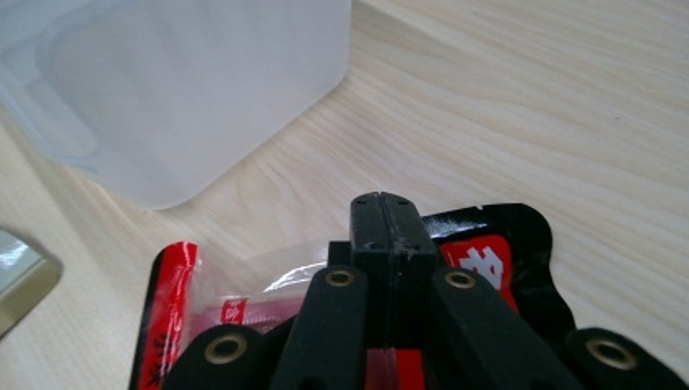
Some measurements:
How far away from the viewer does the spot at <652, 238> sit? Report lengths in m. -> 0.140
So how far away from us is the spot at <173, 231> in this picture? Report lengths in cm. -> 15.6
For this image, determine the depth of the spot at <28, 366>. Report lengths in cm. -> 13.1
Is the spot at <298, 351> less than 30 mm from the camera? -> no
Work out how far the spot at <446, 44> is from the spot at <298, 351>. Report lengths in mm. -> 204
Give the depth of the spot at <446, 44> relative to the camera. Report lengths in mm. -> 208
